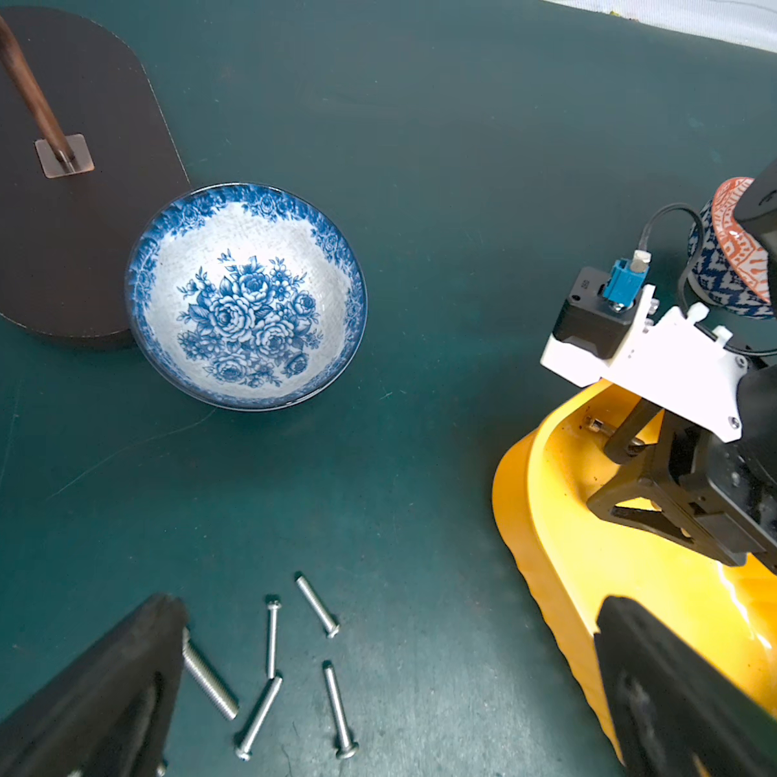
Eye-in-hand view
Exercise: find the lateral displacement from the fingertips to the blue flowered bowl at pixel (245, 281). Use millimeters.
Left: 88 millimeters.
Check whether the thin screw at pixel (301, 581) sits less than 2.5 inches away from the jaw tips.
Nope.
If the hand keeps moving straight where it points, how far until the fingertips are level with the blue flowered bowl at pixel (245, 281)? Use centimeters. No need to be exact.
Approx. 19 centimeters.
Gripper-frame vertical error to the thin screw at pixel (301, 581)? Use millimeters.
Down: 108 millimeters.
